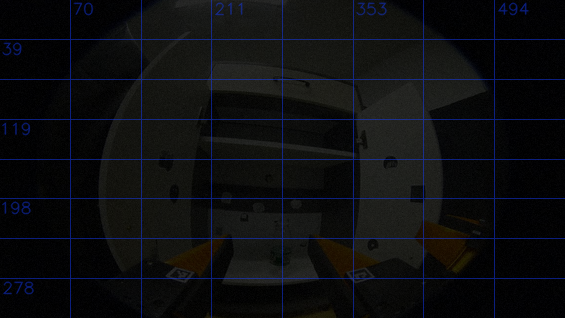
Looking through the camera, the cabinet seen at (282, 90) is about 42.1 cm away.
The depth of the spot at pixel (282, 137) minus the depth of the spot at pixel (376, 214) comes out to 34.3 cm.
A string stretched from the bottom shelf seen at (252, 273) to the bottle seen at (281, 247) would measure 14.7 cm.
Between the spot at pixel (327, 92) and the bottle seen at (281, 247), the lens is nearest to the bottle seen at (281, 247).
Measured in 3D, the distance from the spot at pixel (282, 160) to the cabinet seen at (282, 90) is 27.3 cm.
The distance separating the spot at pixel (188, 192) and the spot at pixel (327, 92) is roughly 50.4 cm.
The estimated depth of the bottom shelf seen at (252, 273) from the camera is 34.8 cm.
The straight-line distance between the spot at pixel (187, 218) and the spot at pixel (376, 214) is 44.6 cm.
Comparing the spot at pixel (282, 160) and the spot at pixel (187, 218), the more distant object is the spot at pixel (282, 160).
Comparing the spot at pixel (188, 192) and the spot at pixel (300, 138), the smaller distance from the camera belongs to the spot at pixel (188, 192).
